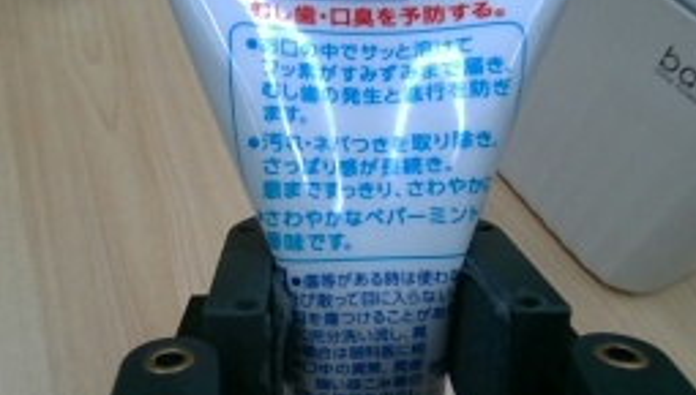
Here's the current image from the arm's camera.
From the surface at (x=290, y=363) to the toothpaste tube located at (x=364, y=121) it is 0.04 m.
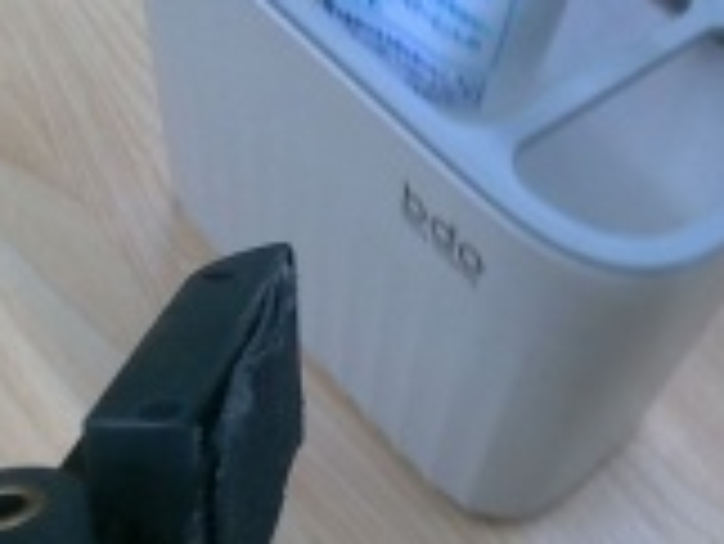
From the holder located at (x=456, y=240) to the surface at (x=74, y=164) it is 0.17 m.
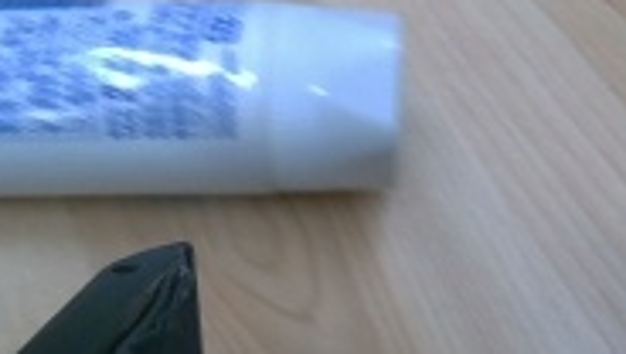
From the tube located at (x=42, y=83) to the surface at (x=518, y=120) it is 0.11 m.
